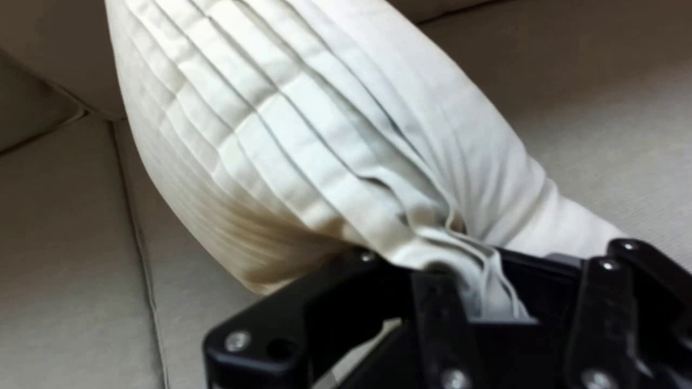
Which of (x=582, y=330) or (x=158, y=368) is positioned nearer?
(x=582, y=330)

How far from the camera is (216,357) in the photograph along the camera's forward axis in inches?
3.16

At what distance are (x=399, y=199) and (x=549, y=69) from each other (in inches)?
13.43

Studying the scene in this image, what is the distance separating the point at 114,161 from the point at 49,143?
0.083 meters

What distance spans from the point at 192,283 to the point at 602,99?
436 millimetres

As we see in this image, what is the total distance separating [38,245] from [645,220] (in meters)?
0.603

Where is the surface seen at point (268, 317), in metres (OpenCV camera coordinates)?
(-0.019, 0.029, 0.093)

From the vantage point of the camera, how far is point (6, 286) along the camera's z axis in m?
0.430

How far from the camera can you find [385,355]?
0.085 m

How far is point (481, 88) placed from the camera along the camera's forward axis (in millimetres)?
390

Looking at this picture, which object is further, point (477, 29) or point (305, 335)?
point (477, 29)

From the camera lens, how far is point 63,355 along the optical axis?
408 mm

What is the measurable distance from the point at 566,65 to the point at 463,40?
102 millimetres

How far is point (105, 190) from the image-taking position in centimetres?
42.4

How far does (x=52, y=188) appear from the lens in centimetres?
43.1

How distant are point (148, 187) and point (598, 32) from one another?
483 mm

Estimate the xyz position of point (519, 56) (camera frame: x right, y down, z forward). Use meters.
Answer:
(0.169, -0.137, 0.392)

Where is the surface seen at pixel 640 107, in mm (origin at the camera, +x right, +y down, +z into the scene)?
(274, -83, 373)

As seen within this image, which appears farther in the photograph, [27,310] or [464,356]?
[27,310]

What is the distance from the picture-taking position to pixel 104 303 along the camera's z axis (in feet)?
1.334

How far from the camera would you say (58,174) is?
1.422ft
